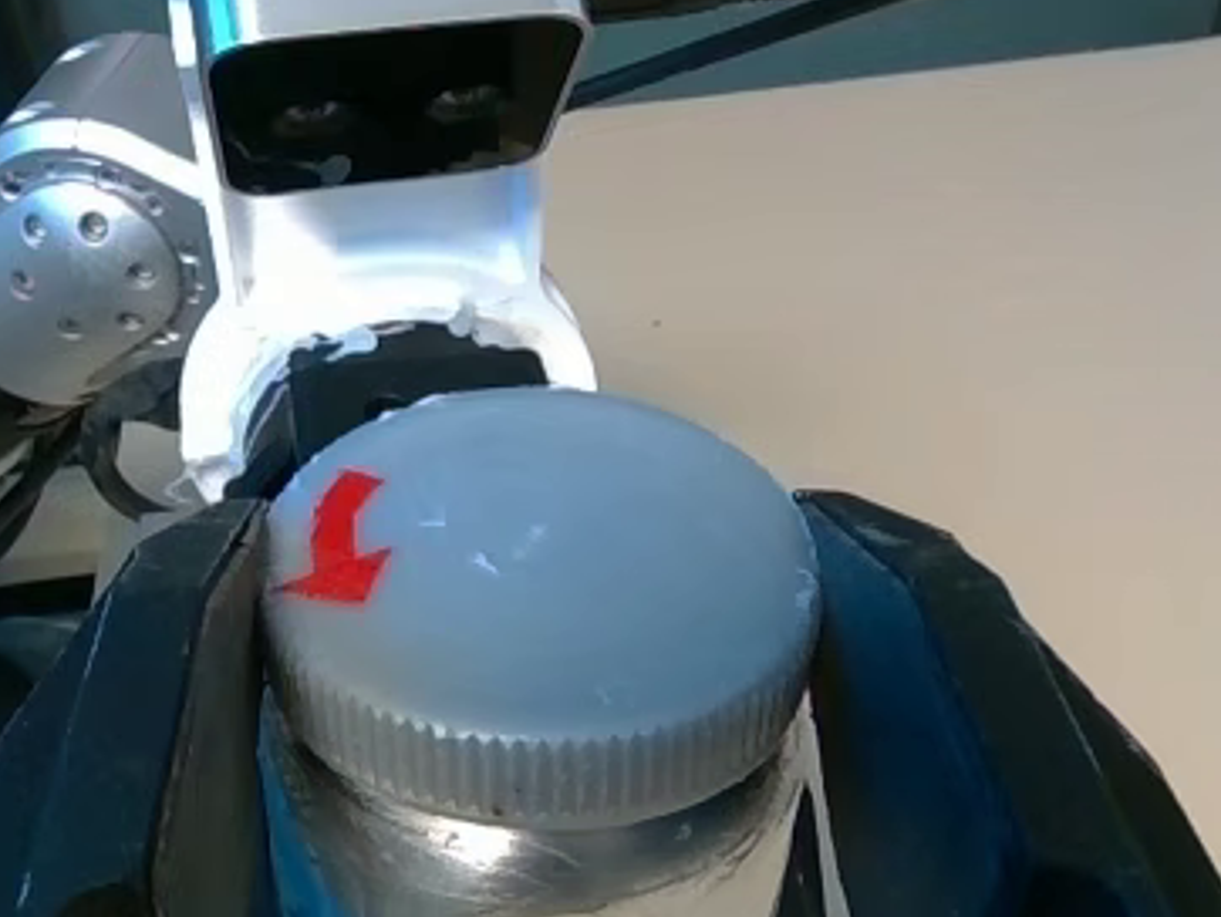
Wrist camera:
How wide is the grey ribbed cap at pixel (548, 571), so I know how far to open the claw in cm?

~4.8 cm.

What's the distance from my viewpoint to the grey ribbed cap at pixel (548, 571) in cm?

~11.8 cm.

